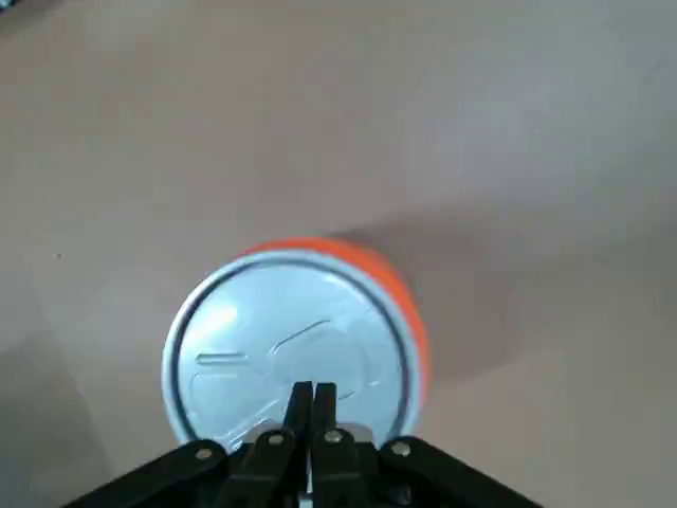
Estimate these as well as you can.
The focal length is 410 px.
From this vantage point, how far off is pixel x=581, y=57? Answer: 0.417m.
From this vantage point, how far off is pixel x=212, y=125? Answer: 0.465m.
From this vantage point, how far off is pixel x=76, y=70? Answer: 0.482m.
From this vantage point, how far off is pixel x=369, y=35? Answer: 0.441m.
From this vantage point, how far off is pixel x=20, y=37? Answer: 0.489m.
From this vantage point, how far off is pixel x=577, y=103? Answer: 0.419m.
